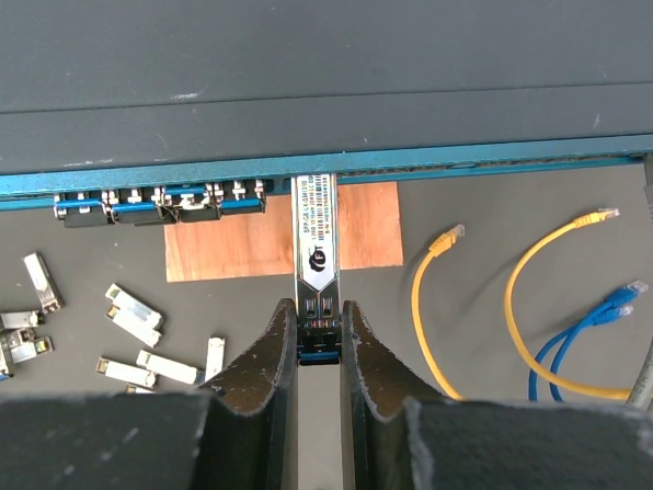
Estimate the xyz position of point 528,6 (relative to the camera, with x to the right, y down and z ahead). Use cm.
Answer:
(6.0, -7.1, 12.6)

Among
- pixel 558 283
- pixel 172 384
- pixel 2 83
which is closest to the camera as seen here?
pixel 2 83

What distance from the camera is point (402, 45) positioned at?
0.400 ft

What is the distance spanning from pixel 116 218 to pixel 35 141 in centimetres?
2.7

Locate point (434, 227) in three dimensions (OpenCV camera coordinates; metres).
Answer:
(0.107, -0.017, 0.423)

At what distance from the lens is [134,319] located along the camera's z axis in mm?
393

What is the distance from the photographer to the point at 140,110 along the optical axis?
114 mm

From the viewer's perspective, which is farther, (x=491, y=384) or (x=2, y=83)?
(x=491, y=384)

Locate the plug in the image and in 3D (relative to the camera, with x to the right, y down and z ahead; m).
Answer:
(317,246), at (-0.003, 0.000, 0.128)

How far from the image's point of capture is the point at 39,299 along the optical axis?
1.276 feet

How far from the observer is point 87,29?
0.113 metres

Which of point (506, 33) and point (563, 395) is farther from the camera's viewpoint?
point (563, 395)

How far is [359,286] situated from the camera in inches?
16.30

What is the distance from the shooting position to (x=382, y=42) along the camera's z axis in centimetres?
12.1

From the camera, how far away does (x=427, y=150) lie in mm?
123

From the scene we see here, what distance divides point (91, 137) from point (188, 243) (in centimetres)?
29.6

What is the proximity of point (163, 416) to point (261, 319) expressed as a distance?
380 mm

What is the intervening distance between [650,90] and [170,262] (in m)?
0.367
